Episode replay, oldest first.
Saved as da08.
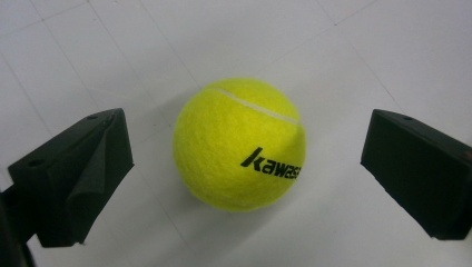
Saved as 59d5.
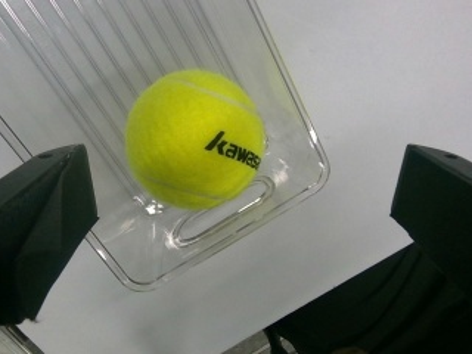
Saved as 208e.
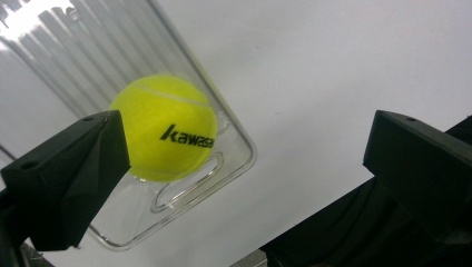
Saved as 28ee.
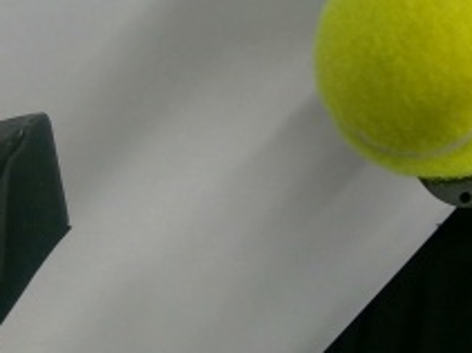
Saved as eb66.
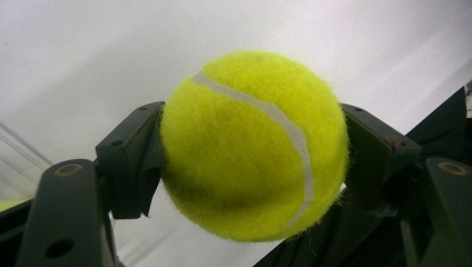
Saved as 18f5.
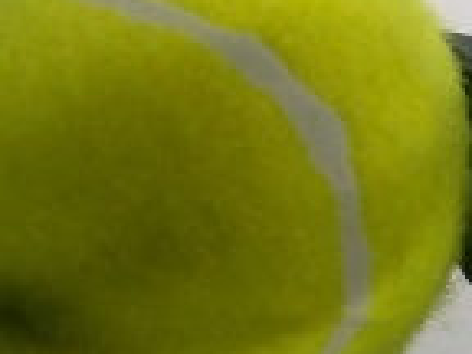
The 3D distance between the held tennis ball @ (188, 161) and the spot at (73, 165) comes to 12mm.
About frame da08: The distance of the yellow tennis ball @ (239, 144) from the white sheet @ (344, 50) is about 144mm.
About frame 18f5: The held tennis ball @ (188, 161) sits 74mm from the camera.
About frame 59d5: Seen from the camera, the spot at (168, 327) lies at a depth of 226mm.
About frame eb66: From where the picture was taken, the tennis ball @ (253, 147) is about 74mm away.
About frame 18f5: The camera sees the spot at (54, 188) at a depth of 76mm.
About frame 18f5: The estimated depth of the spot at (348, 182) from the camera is 77mm.
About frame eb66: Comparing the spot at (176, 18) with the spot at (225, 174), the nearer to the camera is the spot at (225, 174).
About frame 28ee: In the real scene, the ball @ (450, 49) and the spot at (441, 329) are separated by 261mm, point to point.
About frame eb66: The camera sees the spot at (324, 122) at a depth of 78mm.
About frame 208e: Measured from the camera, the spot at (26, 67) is 163mm away.
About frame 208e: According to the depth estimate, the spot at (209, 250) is 233mm from the camera.
